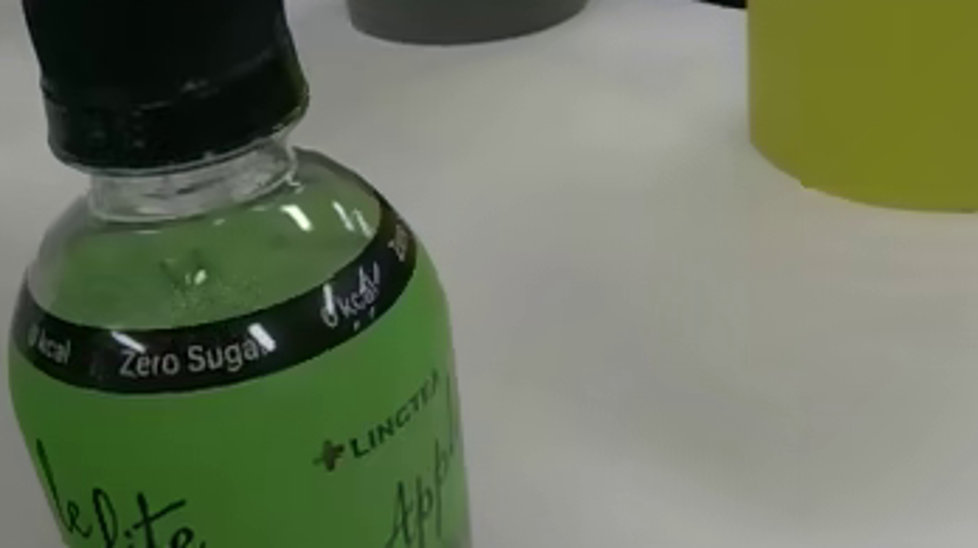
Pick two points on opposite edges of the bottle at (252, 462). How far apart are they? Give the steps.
True size: about 5.8 cm
Edge pixels: (44, 490), (459, 436)
Apparent size = sqrt((459 - 44)^2 + (490 - 436)^2) = 418 px
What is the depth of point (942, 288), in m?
0.408
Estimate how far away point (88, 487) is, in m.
0.141
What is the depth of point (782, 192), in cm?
47.8
